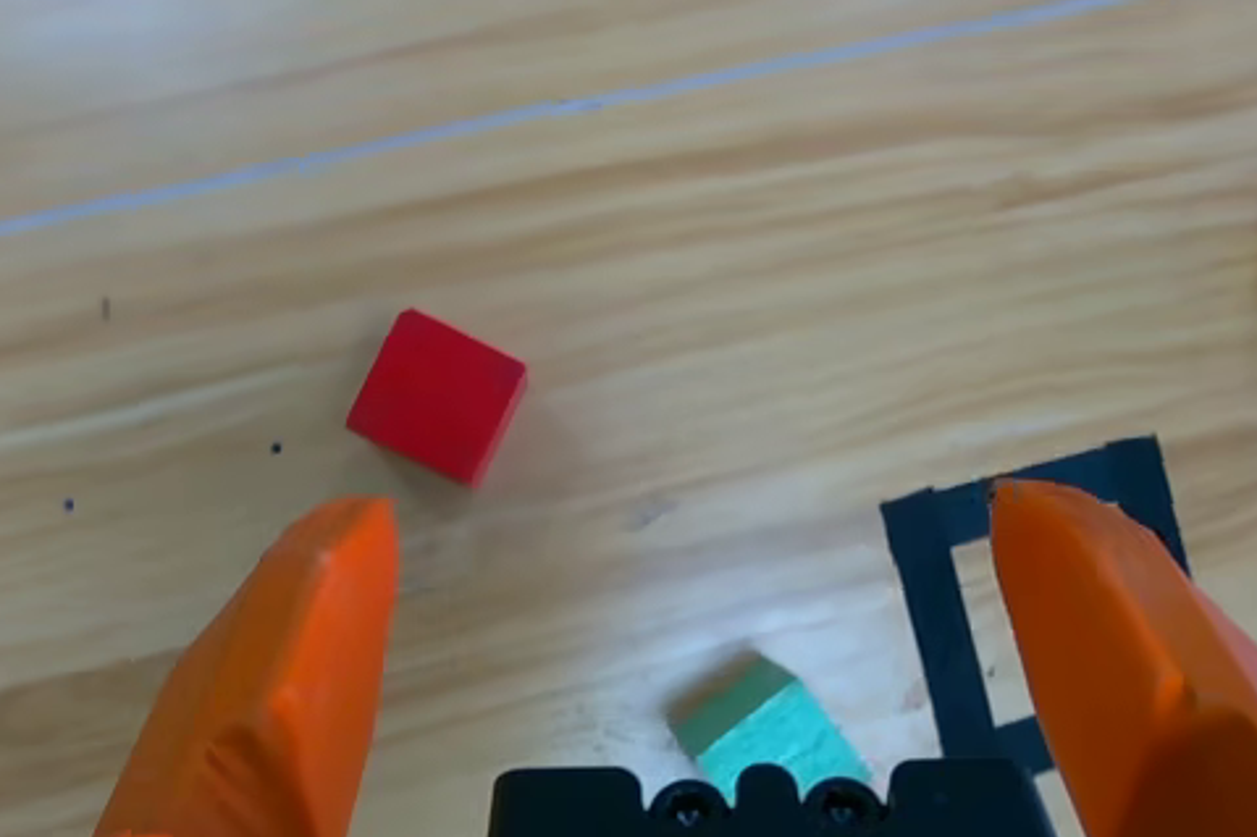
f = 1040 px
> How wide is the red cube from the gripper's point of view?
Around 41 mm
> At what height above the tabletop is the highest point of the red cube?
Around 40 mm
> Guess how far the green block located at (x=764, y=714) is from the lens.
Around 300 mm
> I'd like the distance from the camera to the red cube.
Around 297 mm
